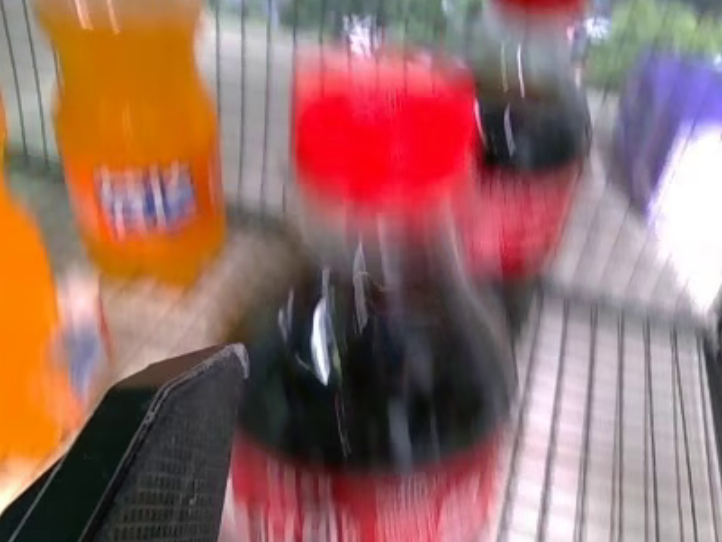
Of point column 101, row 164 and point column 186, row 431, which sits deeper in the scene?
1) point column 186, row 431
2) point column 101, row 164
2) point column 101, row 164
I need the depth offset of point column 125, row 119 relative to point column 370, row 267, please.
1) 6 inches
2) 10 inches
1) 6 inches
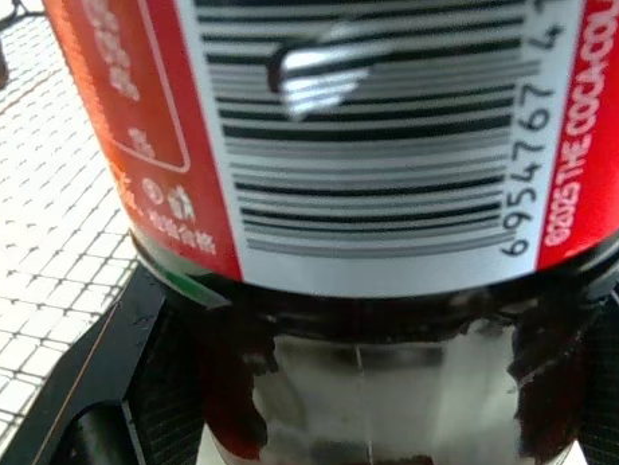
Of point column 528, row 19 and point column 198, row 419, which sits deeper in the scene?
1) point column 528, row 19
2) point column 198, row 419
2) point column 198, row 419
I need the depth offset of point column 39, row 308 relative to point column 461, row 425, please.
1) 5 inches
2) 3 inches
3) 2 inches
4) 8 inches
1) 5 inches
